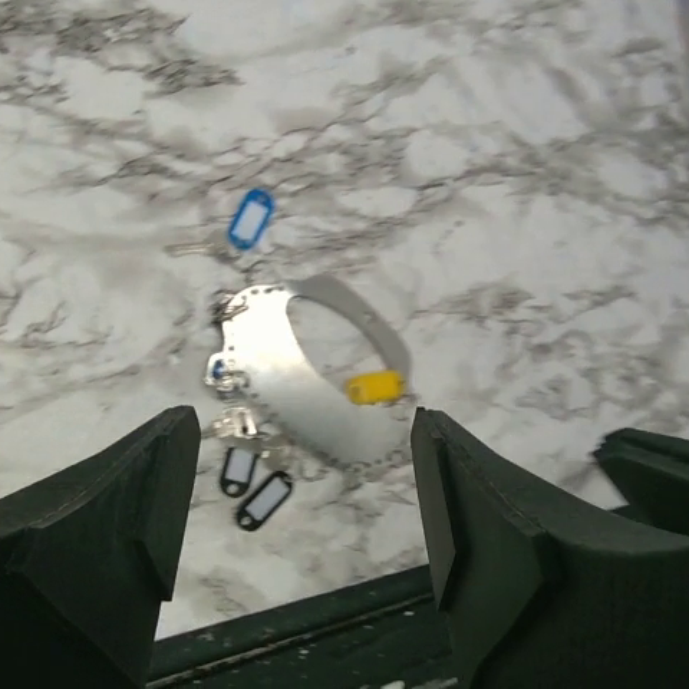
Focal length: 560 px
Question: If a reach ended at the blue key tag @ column 250, row 221 instead of the yellow key @ column 381, row 386, which way must the arm go to fix it, right or left?
a) left
b) right
Answer: b

Question: Drawing a vertical line through the yellow key @ column 381, row 386, how many of the blue key tag @ column 250, row 221 and the yellow key @ column 381, row 386 lie strictly to its right in the picture: none or one?
a) none
b) one
Answer: a

Question: Working up from the photo's lower edge, would the yellow key @ column 381, row 386 be met later than the blue key tag @ column 250, row 221?
a) yes
b) no
Answer: b

